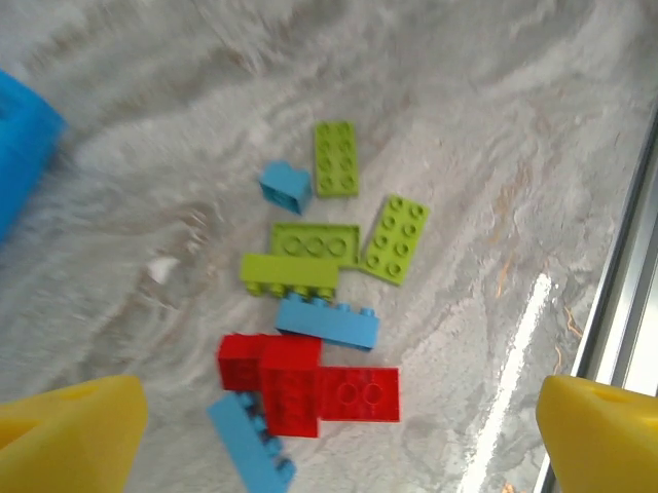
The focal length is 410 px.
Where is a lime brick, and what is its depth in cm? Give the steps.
Location: (389, 252)
Endpoints: (375, 231), (416, 247)
Size in pixels = sqrt((416 - 375)**2 + (247 - 231)**2) = 44 px
True size ~ 3.2 cm
Distance = focal length * true size / size in pixels = 410 * 3.2 / 44 = 29.8 cm
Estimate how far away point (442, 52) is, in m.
0.359
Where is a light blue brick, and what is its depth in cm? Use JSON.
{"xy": [286, 189], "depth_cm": 28.2}
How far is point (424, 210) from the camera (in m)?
0.297
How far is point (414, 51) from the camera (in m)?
0.360
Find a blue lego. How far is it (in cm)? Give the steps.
Location: (265, 472)
Endpoints: (230, 456), (269, 435)
Size in pixels = sqrt((269 - 230)**2 + (456 - 435)**2) = 44 px
True size ~ 2.4 cm
Distance = focal length * true size / size in pixels = 410 * 2.4 / 44 = 22.4 cm
